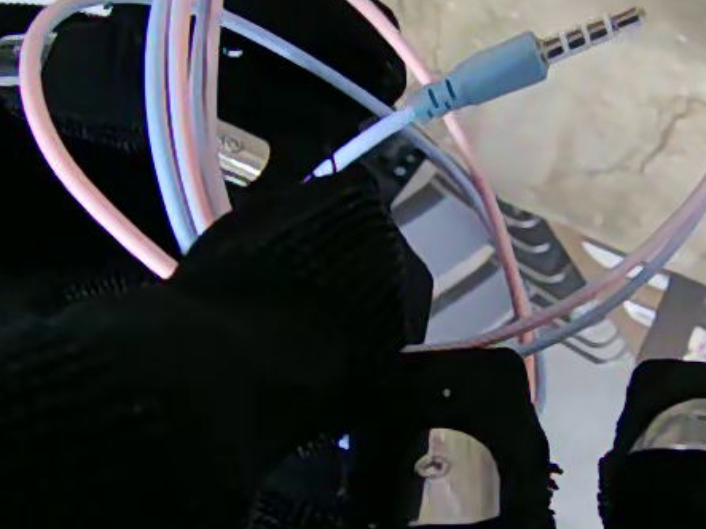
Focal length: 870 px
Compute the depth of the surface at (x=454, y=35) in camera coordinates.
54.6 cm

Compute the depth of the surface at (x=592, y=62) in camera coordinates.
43.1 cm

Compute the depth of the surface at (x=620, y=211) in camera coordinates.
63.5 cm

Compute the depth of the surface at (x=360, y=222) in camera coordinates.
10.0 cm

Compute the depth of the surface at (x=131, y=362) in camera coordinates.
6.9 cm

